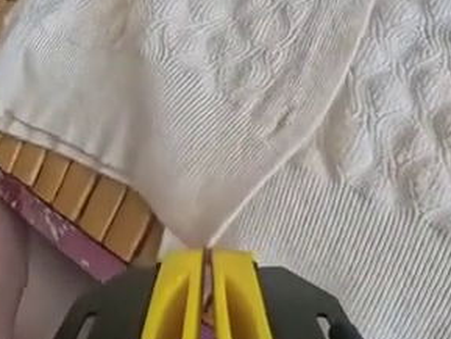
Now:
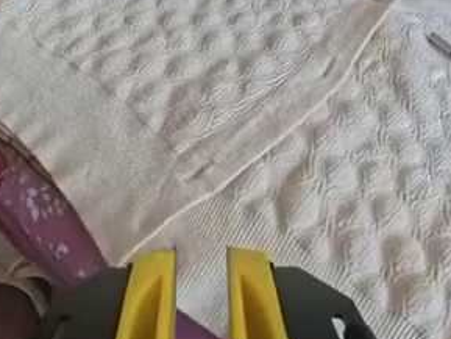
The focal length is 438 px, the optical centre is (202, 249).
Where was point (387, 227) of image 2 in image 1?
out of view
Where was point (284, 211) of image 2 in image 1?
[333, 159]
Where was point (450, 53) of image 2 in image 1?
out of view
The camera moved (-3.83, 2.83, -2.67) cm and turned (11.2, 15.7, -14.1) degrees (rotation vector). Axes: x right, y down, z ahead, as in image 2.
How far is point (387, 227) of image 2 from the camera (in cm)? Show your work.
Same point in image 1: out of view, so can't triangulate
Estimated depth ≈ 24.4 cm
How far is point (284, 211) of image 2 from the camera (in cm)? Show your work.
Same point in image 1: (333, 159)
Lens distortion: too large to triangulate
Estimated depth ≈ 24.8 cm
